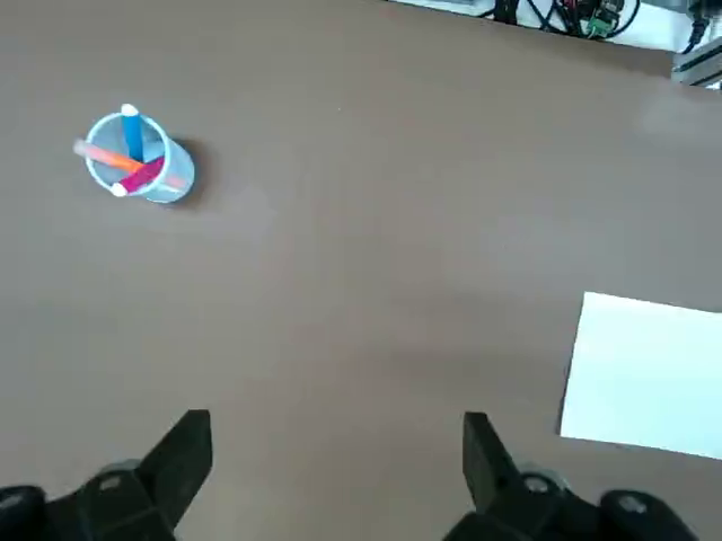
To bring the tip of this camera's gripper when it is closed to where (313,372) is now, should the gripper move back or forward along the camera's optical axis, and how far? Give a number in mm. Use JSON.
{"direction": "forward", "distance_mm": 445}

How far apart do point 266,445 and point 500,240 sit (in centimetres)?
43.0

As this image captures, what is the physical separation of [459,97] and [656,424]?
550mm

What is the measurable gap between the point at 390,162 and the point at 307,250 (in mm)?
163

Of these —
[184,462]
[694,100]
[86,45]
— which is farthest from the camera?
[694,100]

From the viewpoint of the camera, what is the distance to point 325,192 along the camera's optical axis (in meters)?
0.587

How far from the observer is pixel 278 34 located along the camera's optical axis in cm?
57.0

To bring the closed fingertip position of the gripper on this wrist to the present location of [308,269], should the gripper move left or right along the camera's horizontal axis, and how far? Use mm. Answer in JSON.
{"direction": "left", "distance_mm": 65}

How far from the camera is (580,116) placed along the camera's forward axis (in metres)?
0.601

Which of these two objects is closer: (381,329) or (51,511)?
(51,511)

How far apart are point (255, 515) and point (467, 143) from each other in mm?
594

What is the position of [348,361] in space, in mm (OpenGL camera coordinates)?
(-20, -116, -603)

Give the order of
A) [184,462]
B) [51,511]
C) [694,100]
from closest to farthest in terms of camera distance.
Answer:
[51,511], [184,462], [694,100]

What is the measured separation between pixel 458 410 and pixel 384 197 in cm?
31.6

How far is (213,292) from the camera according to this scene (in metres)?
0.586

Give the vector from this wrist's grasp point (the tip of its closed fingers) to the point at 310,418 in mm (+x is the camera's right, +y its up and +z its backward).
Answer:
(-64, -146, -449)

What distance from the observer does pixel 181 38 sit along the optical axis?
22.14 inches

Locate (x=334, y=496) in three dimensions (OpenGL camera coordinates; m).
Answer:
(-0.040, -0.310, -0.614)

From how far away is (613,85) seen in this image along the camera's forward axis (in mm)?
601

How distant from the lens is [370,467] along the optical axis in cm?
61.4

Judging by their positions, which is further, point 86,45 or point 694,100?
point 694,100

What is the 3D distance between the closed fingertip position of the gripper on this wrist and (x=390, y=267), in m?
0.449

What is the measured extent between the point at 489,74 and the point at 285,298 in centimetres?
40.9

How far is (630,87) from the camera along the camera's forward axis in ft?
1.977

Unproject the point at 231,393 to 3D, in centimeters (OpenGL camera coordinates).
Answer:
(-17.9, -16.0, -59.6)

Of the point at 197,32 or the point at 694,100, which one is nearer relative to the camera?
the point at 197,32

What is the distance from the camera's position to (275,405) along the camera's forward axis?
60.1 centimetres
